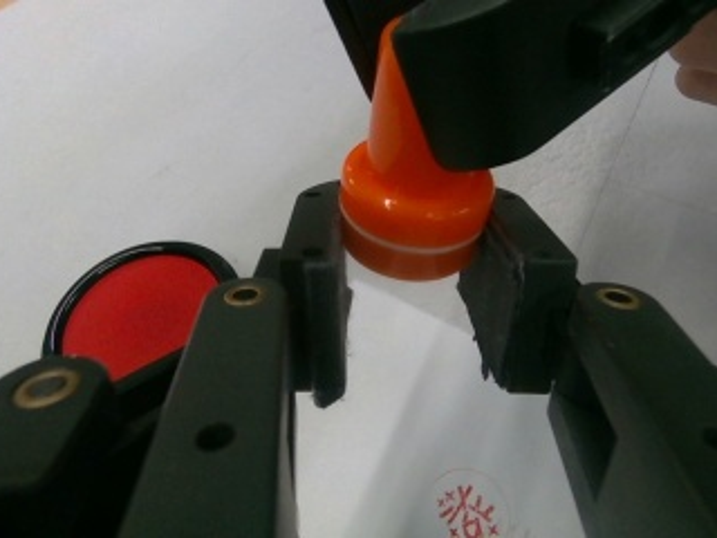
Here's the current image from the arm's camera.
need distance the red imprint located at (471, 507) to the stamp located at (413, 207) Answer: 9.7 cm
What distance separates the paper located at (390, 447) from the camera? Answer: 15.0 cm
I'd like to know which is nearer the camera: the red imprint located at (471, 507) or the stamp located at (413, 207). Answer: the stamp
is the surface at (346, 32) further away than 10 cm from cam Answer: no
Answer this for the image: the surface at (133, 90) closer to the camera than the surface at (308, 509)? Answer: no
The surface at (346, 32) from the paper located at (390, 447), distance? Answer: 11.9 cm
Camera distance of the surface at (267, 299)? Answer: 7.4 cm
